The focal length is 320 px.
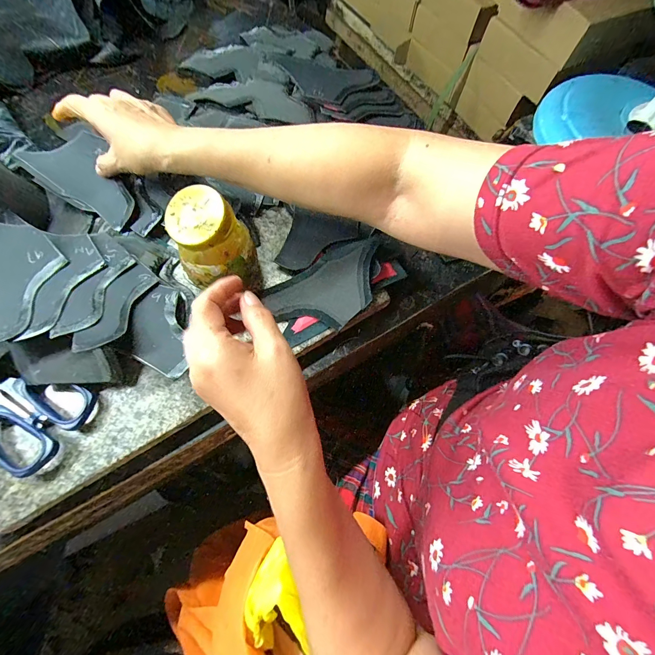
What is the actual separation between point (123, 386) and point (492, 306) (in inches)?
17.02

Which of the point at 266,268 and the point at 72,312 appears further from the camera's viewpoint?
the point at 266,268

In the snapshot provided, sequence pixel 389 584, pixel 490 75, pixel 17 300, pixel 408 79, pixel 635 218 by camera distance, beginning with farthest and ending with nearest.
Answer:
pixel 408 79 → pixel 490 75 → pixel 17 300 → pixel 389 584 → pixel 635 218

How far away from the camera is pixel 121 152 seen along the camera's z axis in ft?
1.057

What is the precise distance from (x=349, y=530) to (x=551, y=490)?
139 mm

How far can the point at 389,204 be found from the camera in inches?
11.13

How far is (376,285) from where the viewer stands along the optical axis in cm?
35.9

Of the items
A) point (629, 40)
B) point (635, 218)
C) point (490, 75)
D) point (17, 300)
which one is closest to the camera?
point (635, 218)

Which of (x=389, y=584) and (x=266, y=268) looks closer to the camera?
(x=389, y=584)

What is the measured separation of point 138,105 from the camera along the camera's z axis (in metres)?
0.331

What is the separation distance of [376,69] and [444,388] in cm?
117.6

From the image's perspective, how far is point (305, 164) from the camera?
282 millimetres

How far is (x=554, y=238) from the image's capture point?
192 mm

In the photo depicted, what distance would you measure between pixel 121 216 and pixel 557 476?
18.57 inches

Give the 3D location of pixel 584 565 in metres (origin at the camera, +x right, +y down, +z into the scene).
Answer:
(0.128, 0.118, 0.160)

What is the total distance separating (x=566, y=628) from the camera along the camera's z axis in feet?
0.506

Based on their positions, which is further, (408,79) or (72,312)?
(408,79)

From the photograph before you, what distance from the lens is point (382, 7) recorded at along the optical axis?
0.974 metres

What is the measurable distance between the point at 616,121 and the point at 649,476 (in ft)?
2.432

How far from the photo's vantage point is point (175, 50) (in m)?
0.550

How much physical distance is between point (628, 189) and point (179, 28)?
745mm

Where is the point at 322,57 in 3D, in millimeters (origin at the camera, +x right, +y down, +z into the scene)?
(-9, -454, 543)

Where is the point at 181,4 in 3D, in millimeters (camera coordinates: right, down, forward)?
(-271, -599, 598)
